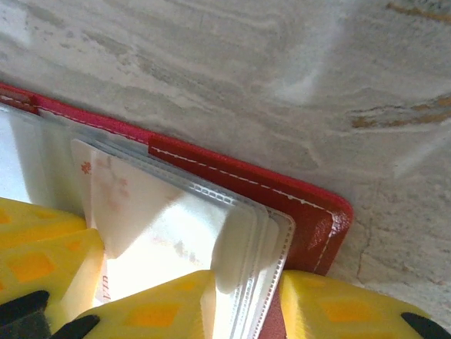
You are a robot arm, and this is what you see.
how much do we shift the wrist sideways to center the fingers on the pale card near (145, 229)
0.034 m left
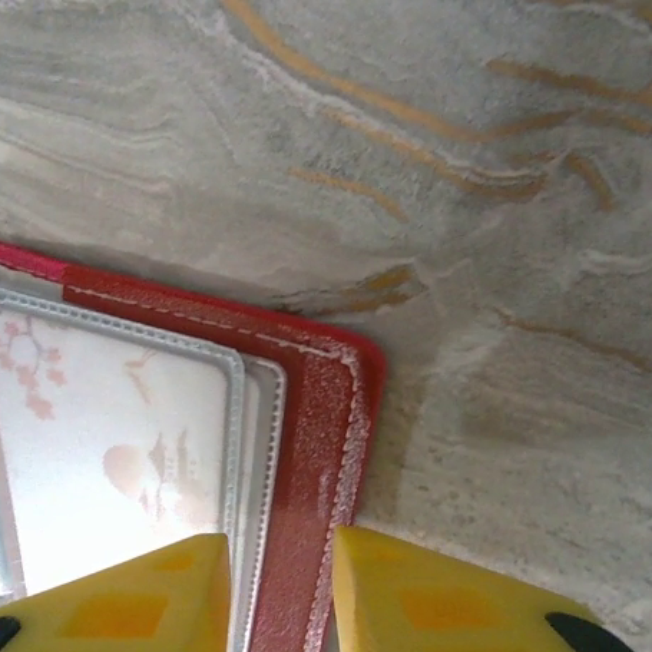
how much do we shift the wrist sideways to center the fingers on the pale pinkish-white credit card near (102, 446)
0.035 m left
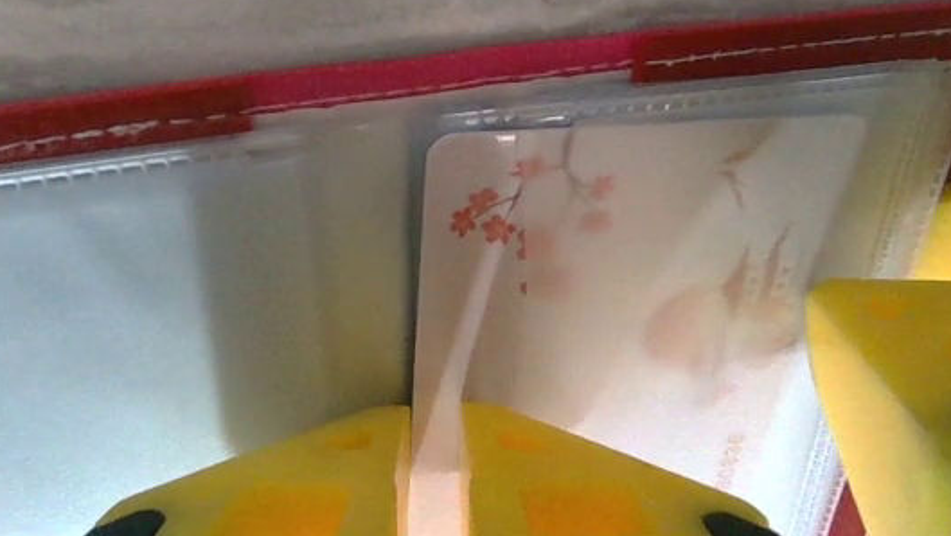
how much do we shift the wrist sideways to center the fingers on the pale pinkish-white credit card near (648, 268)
0.027 m right
